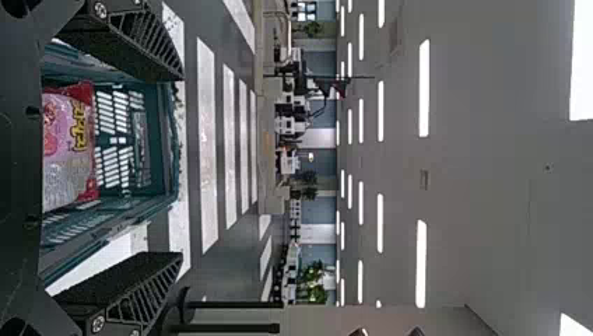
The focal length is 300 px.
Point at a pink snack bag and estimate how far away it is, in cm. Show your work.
Pixel: (70, 186)
Opposite edges: (69, 87), (71, 202)
Apparent size = √((71 - 69)² + (202 - 87)²) = 115 px
Actual size ≈ 16.2 cm
Distance from the camera = focal length · actual size / apparent size = 300 · 16.2 / 115 = 42.3 cm
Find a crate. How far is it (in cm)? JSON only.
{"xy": [136, 143], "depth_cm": 49.2}
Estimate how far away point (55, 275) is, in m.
0.25
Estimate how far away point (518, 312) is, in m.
2.26
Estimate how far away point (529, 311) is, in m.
2.15
